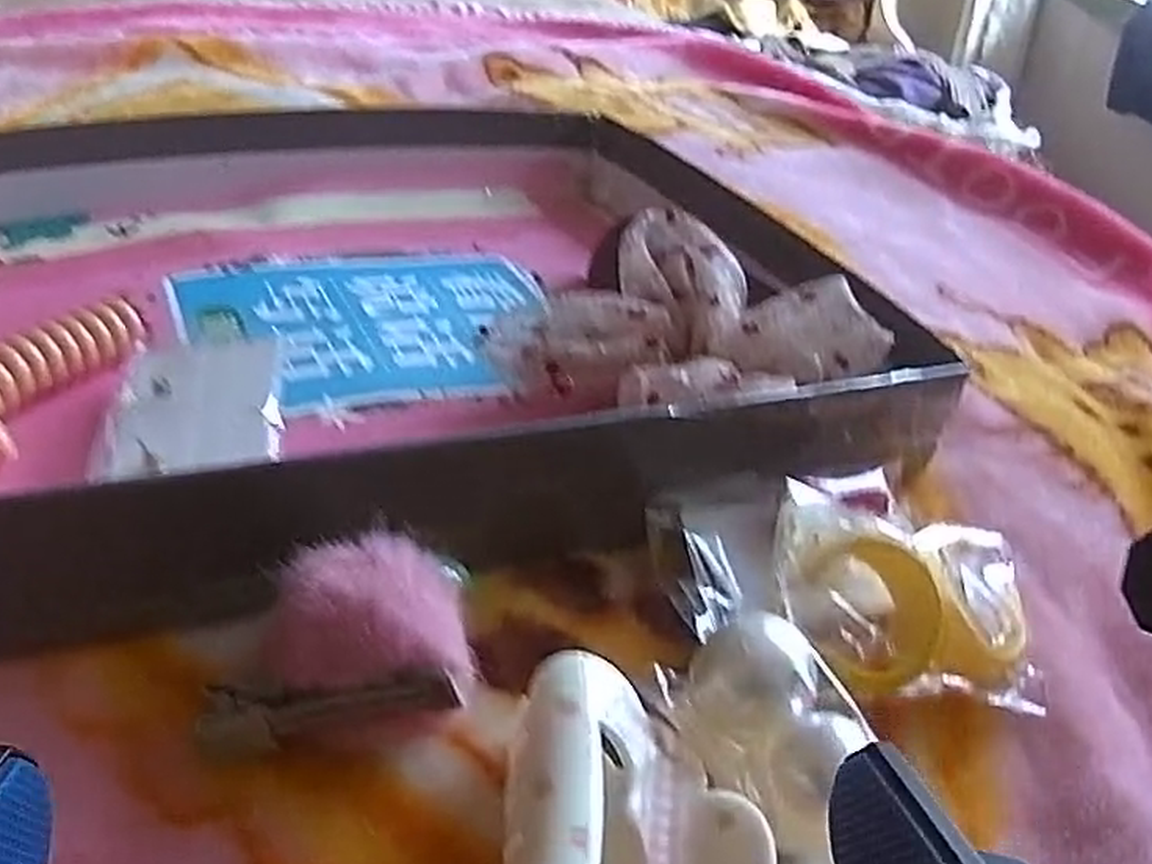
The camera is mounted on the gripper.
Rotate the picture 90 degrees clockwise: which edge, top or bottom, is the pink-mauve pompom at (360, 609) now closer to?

top

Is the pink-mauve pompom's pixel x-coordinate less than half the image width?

yes

